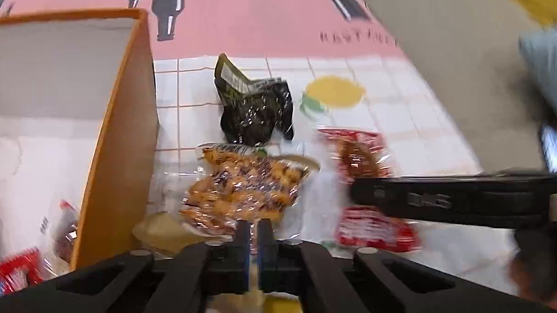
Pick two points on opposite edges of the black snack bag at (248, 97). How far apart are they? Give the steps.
Actual span ~ 6.1 cm
Opposite edges: (221, 102), (289, 92)
Span in pixels = sqrt((289 - 221)**2 + (102 - 92)**2) = 69 px
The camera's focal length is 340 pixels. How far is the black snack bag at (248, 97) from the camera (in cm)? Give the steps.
Depth = focal length * actual span / span in pixels = 340 * 6.1 / 69 = 30.1 cm
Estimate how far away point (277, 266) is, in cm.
10.2
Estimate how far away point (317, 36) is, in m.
0.413
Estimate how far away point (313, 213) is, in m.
0.258
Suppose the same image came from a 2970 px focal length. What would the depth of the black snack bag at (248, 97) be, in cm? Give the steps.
Depth = focal length * actual span / span in pixels = 2970 * 6.1 / 69 = 262.6 cm
